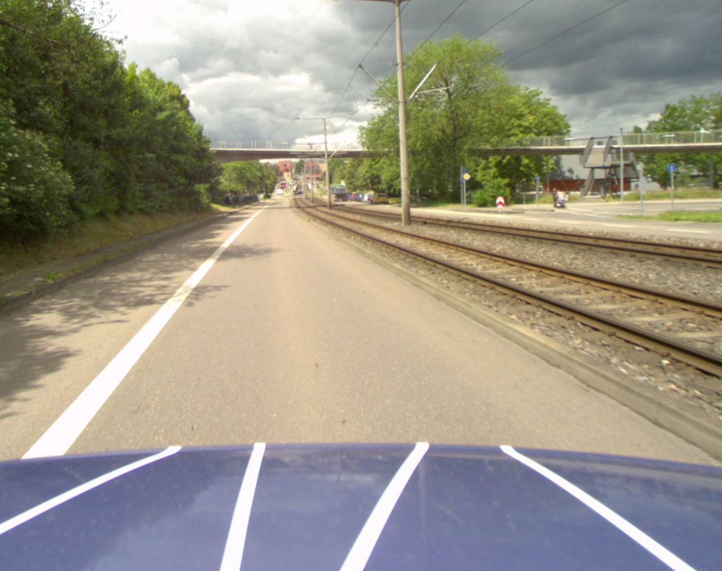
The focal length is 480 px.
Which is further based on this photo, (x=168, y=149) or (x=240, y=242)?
(x=168, y=149)

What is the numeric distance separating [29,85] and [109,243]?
239 inches

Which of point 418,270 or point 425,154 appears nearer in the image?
point 418,270

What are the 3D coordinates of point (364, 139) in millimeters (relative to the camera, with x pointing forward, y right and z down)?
(50943, 153, -15574)

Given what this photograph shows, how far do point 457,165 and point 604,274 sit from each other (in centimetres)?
4436

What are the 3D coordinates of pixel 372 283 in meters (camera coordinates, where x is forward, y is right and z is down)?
(9.20, 0.13, -0.06)

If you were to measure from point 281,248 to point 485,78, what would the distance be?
39.1 meters

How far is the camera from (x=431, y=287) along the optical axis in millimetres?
8149

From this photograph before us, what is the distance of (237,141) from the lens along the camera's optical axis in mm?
57988

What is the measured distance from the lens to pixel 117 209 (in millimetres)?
17908

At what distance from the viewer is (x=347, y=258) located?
12553 millimetres

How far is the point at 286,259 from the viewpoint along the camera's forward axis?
12664 millimetres

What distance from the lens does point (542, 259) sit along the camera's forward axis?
11937 mm

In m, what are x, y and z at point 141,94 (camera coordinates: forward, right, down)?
(22.85, -11.74, -10.07)

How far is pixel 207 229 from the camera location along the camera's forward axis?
82.4 feet

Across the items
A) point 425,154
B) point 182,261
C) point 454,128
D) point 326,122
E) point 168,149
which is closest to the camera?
point 182,261

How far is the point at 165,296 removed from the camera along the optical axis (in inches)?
320

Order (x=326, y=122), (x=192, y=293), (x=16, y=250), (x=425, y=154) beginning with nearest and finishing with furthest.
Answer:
(x=192, y=293) → (x=16, y=250) → (x=326, y=122) → (x=425, y=154)

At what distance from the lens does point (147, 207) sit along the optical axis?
23.5 m

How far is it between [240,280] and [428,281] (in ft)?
11.9

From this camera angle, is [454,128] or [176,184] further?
[454,128]

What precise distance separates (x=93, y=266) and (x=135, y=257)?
3.04 metres

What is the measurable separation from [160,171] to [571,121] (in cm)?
7249
